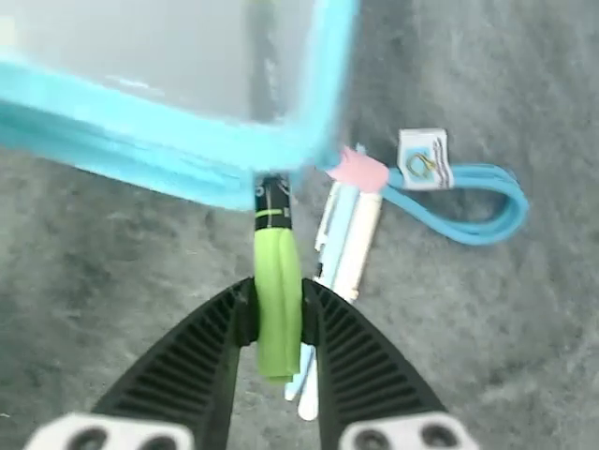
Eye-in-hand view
Can you estimate how long the green pen is? Measure in cm. -> 6.4 centimetres
how wide would u say the green pen is
Measure in cm. -> 1.5 centimetres
How far away from the viewer does the green pen sit? Measure in cm. -> 12.6 centimetres
